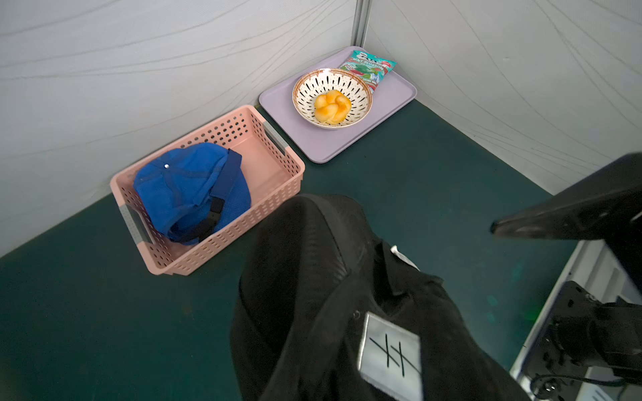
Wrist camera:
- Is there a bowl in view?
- Yes, there is.
- Estimate the true distance between the blue cap at (191, 187) and point (264, 80). In centimeters, please. No need to be exact. Format: JSON
- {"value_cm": 33}
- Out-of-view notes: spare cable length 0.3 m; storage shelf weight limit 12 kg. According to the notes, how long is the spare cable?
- The notes give the spare cable's length as 0.3 m.
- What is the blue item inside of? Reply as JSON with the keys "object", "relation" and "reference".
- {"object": "blue cap", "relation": "in", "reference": "pink basket"}
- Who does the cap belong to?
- I can't tell from the photo who owns the cap.
